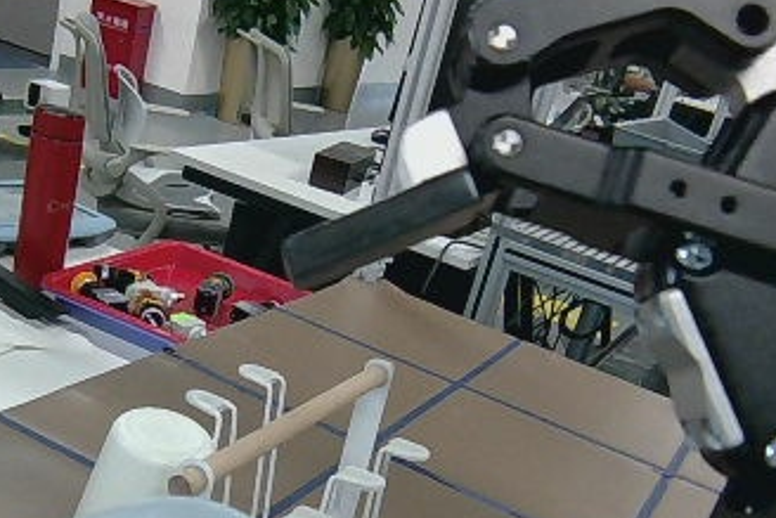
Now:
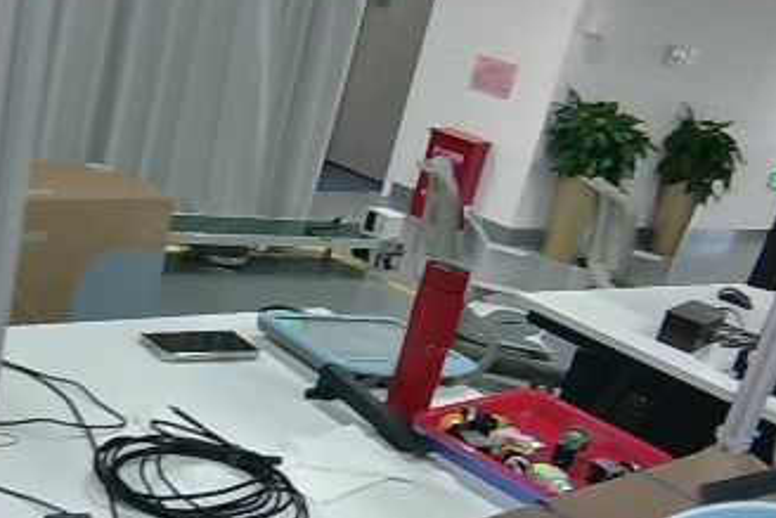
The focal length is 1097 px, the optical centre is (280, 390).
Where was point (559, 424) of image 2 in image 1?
[201, 273]
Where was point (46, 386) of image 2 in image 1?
out of view
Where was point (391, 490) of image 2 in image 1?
[16, 360]
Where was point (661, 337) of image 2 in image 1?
[311, 180]
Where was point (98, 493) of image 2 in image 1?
out of view
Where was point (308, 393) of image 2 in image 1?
out of view
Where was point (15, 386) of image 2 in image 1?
out of view
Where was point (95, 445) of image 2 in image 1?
out of view
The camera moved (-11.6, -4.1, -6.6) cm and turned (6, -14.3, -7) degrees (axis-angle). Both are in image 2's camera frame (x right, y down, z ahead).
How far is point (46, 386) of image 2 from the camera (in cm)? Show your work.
Same point in image 1: out of view, so can't triangulate
Depth ≈ 131.9 cm
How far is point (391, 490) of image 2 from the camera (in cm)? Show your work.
Same point in image 1: (16, 360)
Lens distortion: small
Corrected for the turn = (16, 360) rotated by (-6, 14.3, 7) degrees = (293, 460)
Shift in x = 293 - 391 = -98 px
Pixels from centre = 293 - 280 = 13 px
Depth = (focal length · move right - pixels from centre · move ahead) / shift = (1097 · (-11.6) - 13 · (-6.6)) / (-98) = (-12725.2 - (-85.8)) / (-98) = -12639.4 / (-98) = 129.0 cm
